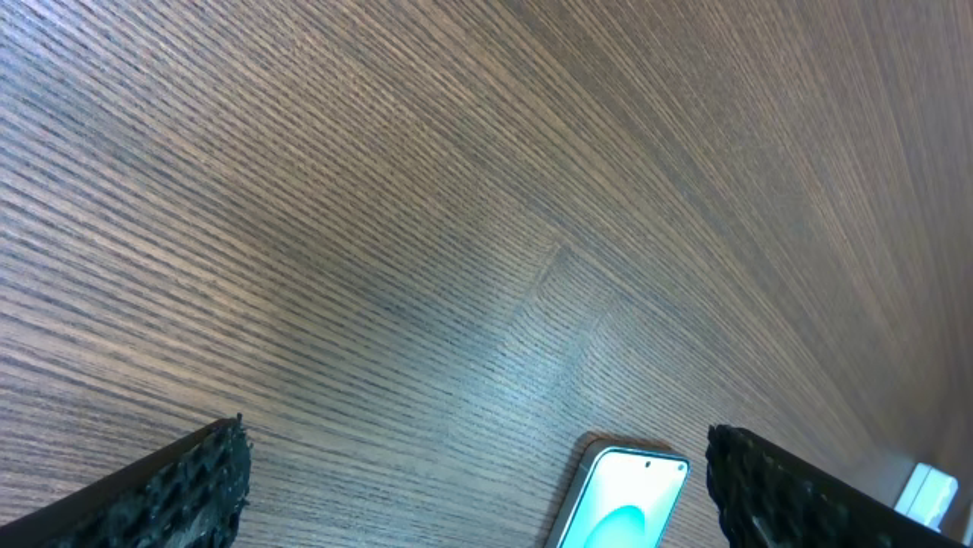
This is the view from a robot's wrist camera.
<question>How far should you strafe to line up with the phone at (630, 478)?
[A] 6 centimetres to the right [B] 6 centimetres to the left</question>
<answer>A</answer>
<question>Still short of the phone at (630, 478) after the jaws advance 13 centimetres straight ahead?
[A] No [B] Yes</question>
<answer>A</answer>
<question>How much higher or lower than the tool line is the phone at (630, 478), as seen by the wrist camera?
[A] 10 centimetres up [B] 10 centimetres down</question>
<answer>B</answer>
